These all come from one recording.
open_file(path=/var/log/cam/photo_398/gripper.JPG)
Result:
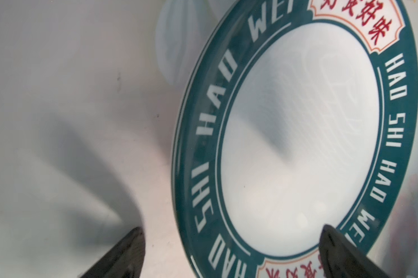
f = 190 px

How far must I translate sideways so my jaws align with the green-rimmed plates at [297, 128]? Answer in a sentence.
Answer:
The left/right displacement of the green-rimmed plates at [297, 128] relative to the tool tip is 45 millimeters right.
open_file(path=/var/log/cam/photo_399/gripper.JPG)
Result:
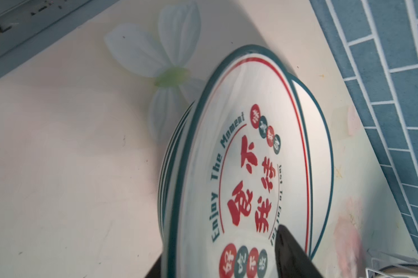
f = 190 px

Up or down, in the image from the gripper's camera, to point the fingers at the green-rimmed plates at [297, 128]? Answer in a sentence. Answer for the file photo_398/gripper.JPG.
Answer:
In image space, the end effector points at the green-rimmed plates at [297, 128] after moving up.
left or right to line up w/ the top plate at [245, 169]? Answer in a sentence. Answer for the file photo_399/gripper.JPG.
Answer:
To bring the tool in line with the top plate at [245, 169], nudge it right.
